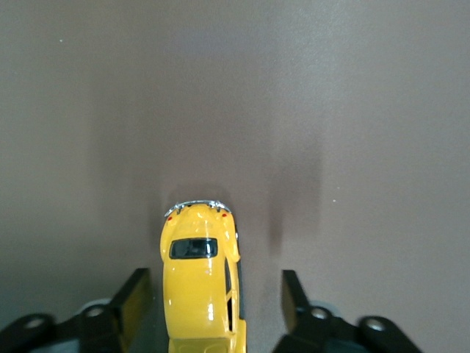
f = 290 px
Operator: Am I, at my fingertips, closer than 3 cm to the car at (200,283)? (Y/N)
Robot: Y
